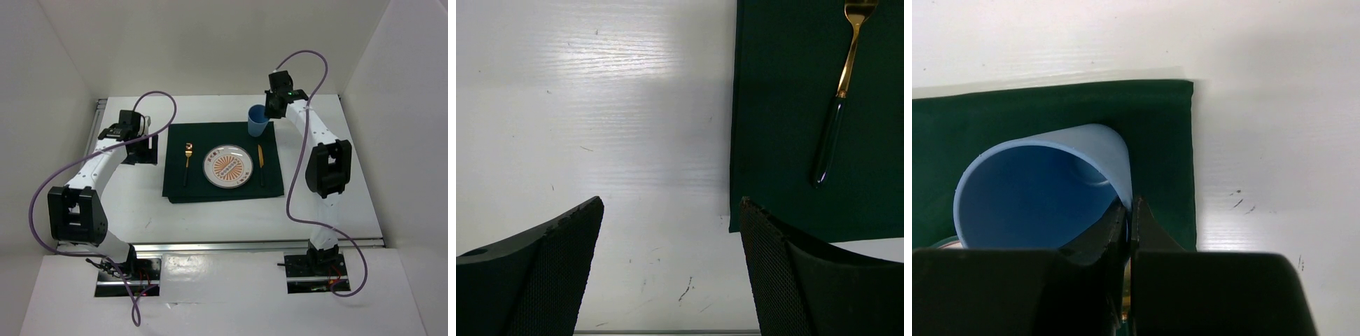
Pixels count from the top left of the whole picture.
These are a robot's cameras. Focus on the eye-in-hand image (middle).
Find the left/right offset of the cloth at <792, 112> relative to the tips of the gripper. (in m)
My estimate is 0.099 m to the right.
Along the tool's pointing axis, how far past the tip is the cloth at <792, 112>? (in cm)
10.2 cm along the approach axis.
